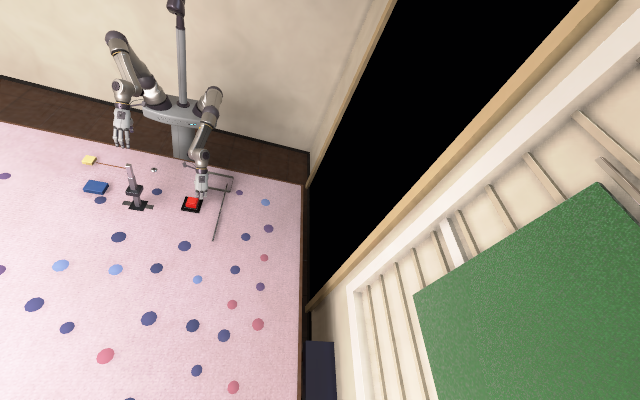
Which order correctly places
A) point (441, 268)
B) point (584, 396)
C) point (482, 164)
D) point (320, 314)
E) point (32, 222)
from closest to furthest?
point (584, 396) → point (482, 164) → point (441, 268) → point (32, 222) → point (320, 314)

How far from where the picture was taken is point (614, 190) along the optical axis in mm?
538

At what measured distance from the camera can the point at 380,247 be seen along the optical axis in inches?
52.80

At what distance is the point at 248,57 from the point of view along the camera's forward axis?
2496mm

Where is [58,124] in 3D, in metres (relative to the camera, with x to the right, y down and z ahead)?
(-2.396, -0.692, 2.481)

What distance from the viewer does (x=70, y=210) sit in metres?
1.345

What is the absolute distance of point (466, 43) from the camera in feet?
3.333

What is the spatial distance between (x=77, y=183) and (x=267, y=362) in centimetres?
135.4

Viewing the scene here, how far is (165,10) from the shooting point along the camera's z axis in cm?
219.7

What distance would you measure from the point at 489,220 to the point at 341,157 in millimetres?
1448

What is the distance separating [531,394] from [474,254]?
0.339 m

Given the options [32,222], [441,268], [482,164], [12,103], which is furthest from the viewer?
[12,103]

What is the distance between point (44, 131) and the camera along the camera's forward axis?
1.563 metres

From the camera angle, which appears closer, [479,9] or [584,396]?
[584,396]

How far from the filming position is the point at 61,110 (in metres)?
2.585

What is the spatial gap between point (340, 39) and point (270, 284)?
215.1cm

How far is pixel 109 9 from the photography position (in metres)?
2.180

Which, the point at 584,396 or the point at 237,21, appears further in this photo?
the point at 237,21

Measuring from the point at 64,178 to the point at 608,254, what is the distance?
2.113 metres

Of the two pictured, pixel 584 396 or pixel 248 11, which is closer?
pixel 584 396

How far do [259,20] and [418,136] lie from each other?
1.883 m

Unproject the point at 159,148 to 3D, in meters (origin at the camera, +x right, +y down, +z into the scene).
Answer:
(-1.599, -0.513, 2.697)

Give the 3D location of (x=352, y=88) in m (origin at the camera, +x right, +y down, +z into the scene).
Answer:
(0.257, -0.880, 2.137)
